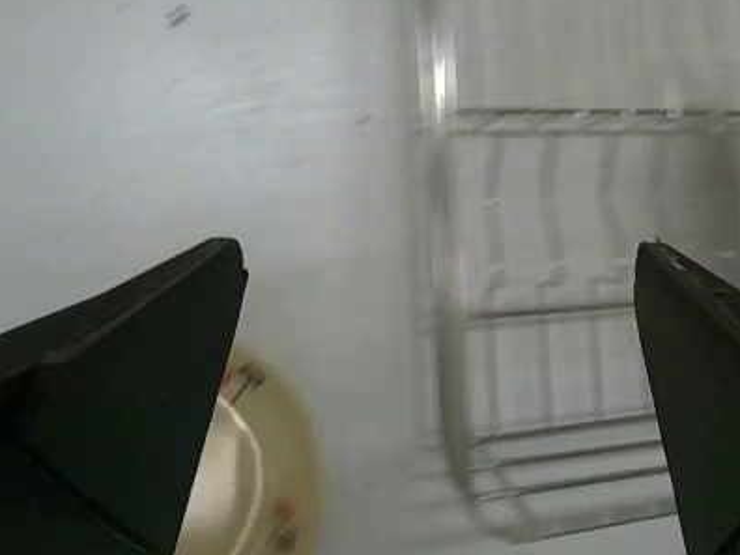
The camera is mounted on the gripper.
If the camera were level and pointing due north, would the tan plate at (253, 522) be toward the west or east?
Answer:
West.
To blur out the part of the tan plate at (253, 522) for privacy, which half of the image can stay sharp, right or left?
Answer:
Right.
